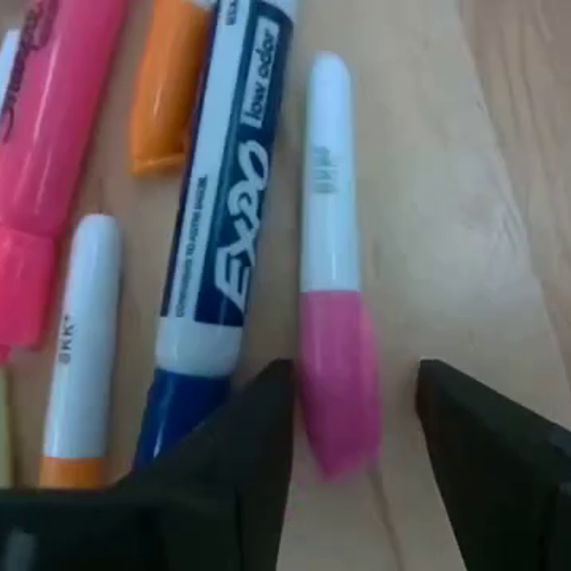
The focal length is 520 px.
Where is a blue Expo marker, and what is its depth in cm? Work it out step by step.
Pixel: (214, 206)
Edge pixels: (175, 226), (258, 241)
Size in pixels = sqrt((258 - 175)**2 + (241 - 226)**2) = 84 px
Physical size ~ 1.6 cm
Depth = focal length * physical size / size in pixels = 520 * 1.6 / 84 = 9.9 cm
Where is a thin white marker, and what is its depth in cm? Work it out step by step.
Pixel: (330, 272)
Edge pixels: (312, 63), (346, 473)
Size in pixels = sqrt((346 - 312)**2 + (473 - 63)**2) = 411 px
Physical size ~ 8.6 cm
Depth = focal length * physical size / size in pixels = 520 * 8.6 / 411 = 10.9 cm
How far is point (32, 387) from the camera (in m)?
0.113
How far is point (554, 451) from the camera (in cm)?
6.6
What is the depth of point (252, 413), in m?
0.079
